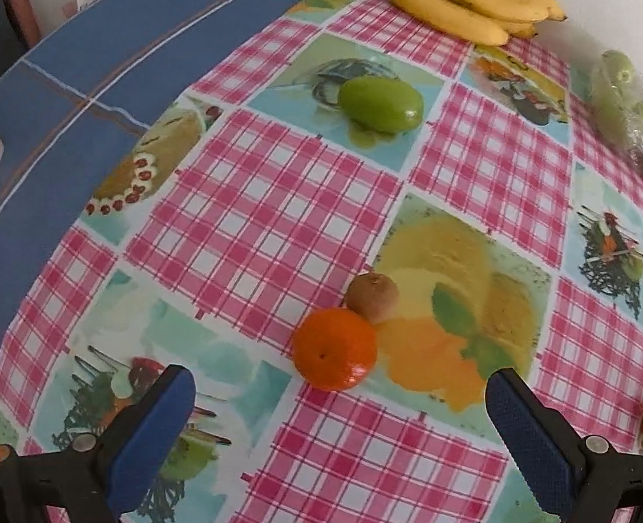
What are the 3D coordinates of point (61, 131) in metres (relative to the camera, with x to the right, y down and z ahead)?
(-0.205, -0.102, 0.206)

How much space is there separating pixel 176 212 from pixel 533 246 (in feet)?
0.740

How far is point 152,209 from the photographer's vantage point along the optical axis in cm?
18.8

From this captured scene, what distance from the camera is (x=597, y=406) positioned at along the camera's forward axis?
0.541 feet

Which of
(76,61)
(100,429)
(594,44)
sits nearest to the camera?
(100,429)

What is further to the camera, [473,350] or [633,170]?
[633,170]

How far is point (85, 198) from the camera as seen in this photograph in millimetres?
187

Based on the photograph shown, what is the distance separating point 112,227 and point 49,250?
1.95 inches

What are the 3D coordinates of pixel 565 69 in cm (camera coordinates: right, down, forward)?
(29.6, -23.9, 30.6)

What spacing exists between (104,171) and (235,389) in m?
0.164

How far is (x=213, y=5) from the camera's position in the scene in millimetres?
277

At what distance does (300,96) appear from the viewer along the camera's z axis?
229 mm

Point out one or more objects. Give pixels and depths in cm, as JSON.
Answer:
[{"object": "small brown fruit", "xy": [371, 289], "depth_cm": 16.1}, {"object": "orange", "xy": [334, 349], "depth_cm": 14.1}]

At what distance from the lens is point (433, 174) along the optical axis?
0.214 m

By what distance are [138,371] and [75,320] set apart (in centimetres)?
5.1

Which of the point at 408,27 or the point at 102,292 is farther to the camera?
the point at 408,27

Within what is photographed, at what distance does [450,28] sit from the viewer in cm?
27.6

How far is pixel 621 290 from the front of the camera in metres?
0.198
